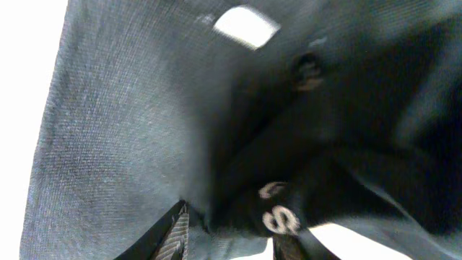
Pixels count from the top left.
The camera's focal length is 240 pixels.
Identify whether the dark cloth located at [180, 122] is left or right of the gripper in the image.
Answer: Left.
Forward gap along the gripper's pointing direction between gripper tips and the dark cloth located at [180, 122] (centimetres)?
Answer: About 2 centimeters.
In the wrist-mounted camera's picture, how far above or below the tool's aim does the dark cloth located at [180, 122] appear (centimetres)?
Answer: Up by 3 centimeters.
